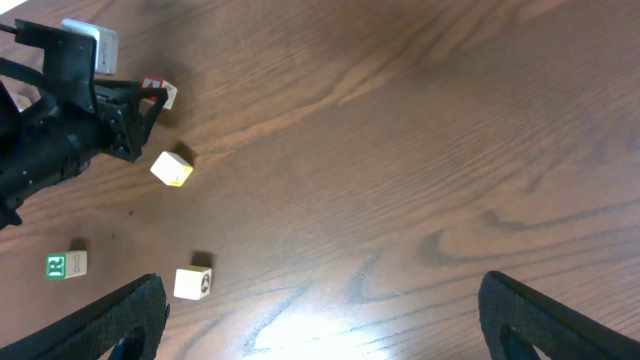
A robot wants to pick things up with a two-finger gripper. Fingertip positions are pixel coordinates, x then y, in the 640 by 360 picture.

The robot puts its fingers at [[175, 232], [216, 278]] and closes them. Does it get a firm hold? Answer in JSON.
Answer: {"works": false, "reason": "slips"}

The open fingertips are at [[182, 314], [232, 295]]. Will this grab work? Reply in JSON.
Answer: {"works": false, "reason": "slips"}

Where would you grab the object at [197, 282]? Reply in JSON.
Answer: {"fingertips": [[171, 274], [226, 286]]}

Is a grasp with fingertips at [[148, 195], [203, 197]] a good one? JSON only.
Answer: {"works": false, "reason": "misses"}

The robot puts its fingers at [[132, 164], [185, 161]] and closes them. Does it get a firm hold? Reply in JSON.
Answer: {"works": false, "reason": "finger_hits_object"}

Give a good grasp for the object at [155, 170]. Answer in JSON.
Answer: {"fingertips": [[149, 174], [204, 173]]}

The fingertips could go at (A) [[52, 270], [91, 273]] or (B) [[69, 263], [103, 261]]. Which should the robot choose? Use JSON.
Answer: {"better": "A", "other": "finger_hits_object"}

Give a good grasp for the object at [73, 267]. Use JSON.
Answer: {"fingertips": [[55, 240], [95, 280]]}

